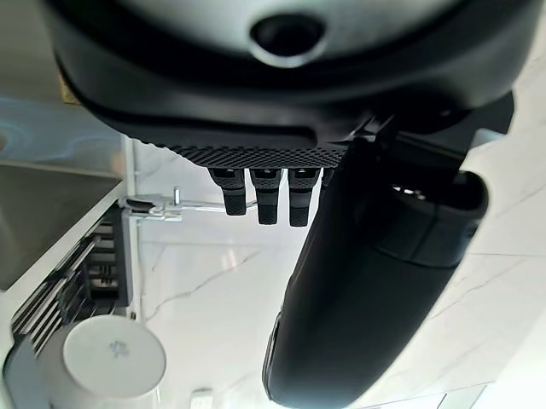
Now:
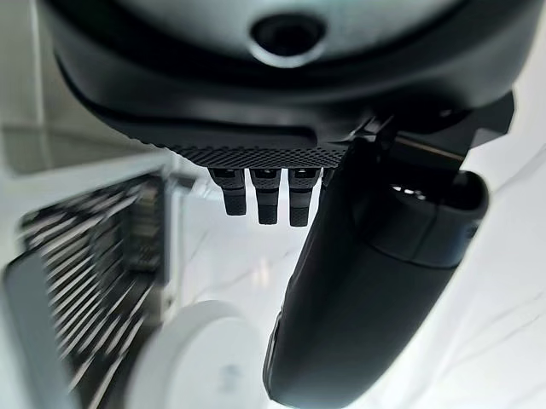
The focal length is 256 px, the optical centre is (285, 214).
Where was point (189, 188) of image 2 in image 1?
[146, 212]
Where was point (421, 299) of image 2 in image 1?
on the gripper
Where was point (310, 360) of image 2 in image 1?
on the gripper
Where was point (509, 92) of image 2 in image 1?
on the gripper
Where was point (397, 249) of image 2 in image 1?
on the gripper
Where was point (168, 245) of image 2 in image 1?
[128, 269]
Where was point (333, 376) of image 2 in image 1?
on the gripper
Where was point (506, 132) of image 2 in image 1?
on the gripper
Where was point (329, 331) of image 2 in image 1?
on the gripper
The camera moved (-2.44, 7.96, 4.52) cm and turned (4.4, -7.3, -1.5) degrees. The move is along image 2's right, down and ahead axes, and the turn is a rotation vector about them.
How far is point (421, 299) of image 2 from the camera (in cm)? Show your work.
Match in image 1: it moves with the camera, so can't triangulate
Depth ~ 6.1 cm
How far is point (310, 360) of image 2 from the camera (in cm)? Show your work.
Match in image 1: it moves with the camera, so can't triangulate
Depth ~ 8.1 cm
